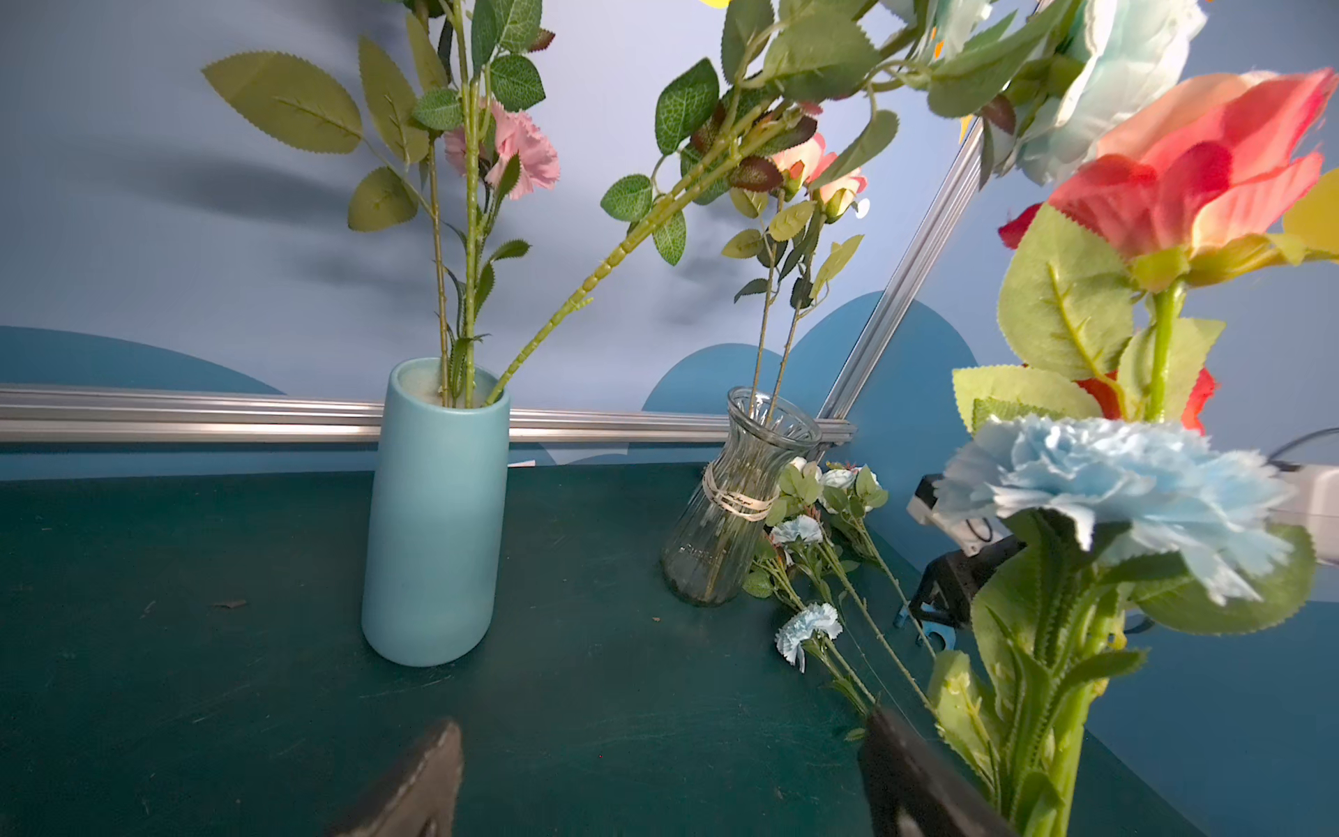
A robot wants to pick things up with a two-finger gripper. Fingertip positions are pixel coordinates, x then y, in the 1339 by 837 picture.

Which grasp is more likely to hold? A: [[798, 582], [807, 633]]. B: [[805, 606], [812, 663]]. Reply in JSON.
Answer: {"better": "B", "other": "finger_hits_object"}

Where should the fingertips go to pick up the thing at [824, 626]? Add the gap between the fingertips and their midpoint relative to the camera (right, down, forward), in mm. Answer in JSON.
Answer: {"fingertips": [[770, 625], [842, 642]], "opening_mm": 85, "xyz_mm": [152, 180, 487]}

